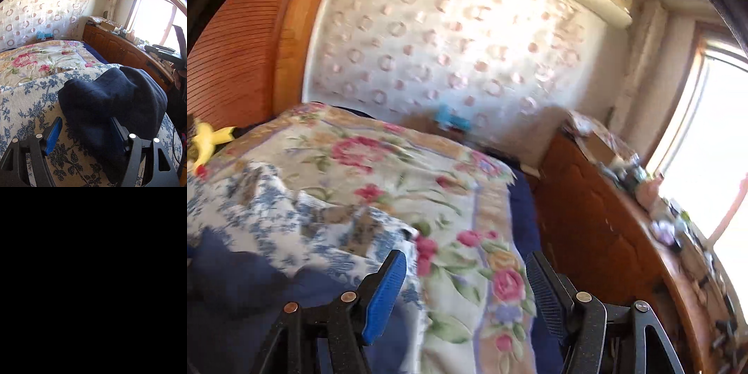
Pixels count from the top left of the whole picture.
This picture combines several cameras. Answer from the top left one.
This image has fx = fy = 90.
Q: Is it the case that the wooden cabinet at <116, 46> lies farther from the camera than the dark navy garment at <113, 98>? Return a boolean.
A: True
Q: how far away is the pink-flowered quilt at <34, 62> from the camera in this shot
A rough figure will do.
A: Looks like 59 cm.
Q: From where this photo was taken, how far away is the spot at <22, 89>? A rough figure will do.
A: It's about 13 cm away.
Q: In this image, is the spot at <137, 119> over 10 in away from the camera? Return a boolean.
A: False
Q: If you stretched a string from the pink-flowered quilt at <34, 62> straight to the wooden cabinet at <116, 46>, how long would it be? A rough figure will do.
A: Roughly 115 cm in a straight line.
